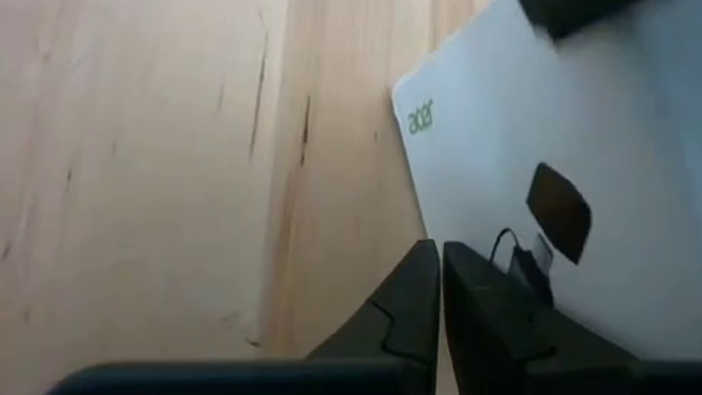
<question>What's the distance to the spot at 71,316 from the camera position?</question>
<answer>3.7 inches</answer>
<question>Looking at this photo, is the spot at 171,142 farther from the camera than the spot at 550,313?</question>
<answer>Yes</answer>
<question>Is the spot at 696,186 located more distant from the camera compared to the spot at 328,323?</question>
<answer>No</answer>
